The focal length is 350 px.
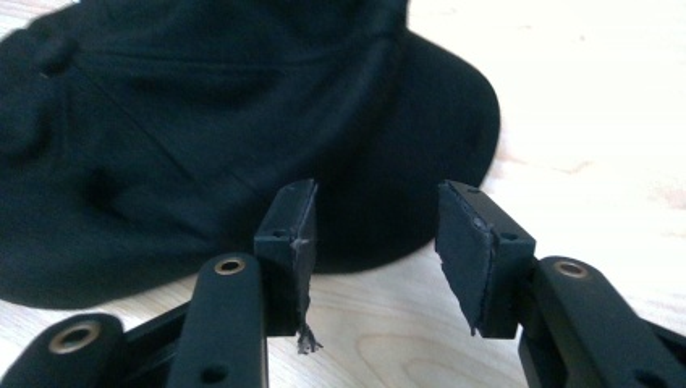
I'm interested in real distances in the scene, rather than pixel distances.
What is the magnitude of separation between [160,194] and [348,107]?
0.097 meters

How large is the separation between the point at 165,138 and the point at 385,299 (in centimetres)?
13.1

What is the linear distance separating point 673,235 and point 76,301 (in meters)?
0.293

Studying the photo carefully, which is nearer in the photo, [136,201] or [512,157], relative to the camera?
[136,201]

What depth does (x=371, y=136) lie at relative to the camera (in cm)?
17.4

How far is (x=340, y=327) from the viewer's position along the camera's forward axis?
0.541 ft

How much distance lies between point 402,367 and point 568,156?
0.150 meters

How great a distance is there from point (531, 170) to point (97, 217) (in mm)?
224

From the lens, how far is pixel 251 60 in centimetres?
17.5

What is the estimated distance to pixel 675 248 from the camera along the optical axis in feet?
0.559

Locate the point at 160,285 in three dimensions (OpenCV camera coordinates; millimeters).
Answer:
(-90, 46, 173)

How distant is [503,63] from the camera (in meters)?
0.241

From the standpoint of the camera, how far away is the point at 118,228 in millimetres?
162

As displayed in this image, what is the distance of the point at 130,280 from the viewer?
0.537 feet

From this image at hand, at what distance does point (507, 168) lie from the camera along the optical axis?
0.198 meters

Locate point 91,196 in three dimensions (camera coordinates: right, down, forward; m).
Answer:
(-0.119, 0.001, 0.166)

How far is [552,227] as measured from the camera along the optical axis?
18.0 cm

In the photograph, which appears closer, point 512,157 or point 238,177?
point 238,177

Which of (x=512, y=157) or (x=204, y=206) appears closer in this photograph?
(x=204, y=206)

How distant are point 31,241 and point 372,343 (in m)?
0.163

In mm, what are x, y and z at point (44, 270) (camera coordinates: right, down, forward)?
(-135, 35, 159)
